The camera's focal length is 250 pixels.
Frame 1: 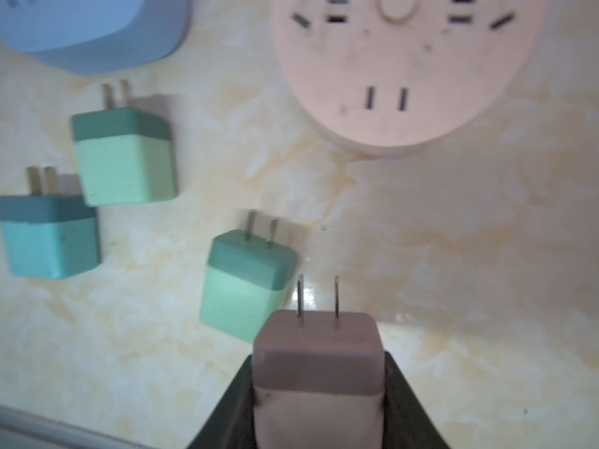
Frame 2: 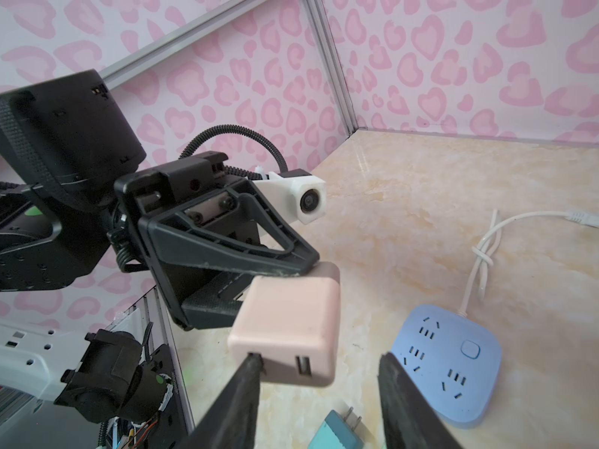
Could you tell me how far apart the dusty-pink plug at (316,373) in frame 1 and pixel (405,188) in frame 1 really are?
9.3 cm.
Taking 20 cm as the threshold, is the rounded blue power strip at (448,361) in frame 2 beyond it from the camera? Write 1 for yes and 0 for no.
1
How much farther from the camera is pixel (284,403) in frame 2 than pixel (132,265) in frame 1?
16.4 cm.
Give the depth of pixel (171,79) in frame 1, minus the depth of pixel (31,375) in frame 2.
-14.4 cm.
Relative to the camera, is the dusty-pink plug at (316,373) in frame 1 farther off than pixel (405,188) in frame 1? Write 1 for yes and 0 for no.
0
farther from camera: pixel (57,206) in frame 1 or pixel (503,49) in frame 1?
Pixel (57,206) in frame 1.
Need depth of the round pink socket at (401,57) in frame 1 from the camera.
9.4 cm.
